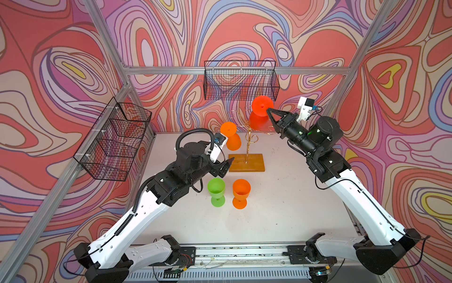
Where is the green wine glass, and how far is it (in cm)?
(217, 185), 83.7 cm
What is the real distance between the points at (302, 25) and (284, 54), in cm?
13.7
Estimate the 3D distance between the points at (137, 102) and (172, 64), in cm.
32.6
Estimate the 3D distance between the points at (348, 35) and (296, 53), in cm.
23.7
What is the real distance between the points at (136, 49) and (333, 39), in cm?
96.8
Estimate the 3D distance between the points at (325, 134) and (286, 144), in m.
0.127
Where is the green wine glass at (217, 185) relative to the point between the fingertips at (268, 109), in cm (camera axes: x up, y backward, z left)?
-31.4, -24.2, 19.0
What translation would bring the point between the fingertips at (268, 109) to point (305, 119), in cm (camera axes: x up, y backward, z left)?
-4.1, 4.2, -11.2
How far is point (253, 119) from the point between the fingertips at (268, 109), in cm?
13.4
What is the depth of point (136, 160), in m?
1.063
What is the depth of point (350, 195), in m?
0.437
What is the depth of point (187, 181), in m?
0.464
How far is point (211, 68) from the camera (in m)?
0.906
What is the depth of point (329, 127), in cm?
41.3
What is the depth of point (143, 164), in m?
1.113
